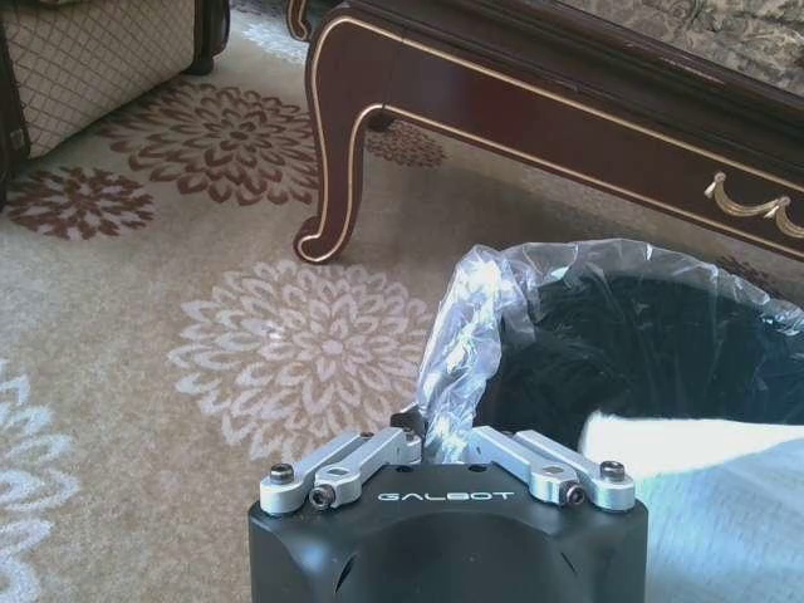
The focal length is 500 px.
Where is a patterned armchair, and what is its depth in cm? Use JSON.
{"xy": [77, 57], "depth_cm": 81.5}
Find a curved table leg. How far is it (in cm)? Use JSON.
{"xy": [349, 57], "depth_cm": 66.5}
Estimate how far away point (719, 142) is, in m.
0.680
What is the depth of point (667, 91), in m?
0.637
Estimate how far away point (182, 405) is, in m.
0.612
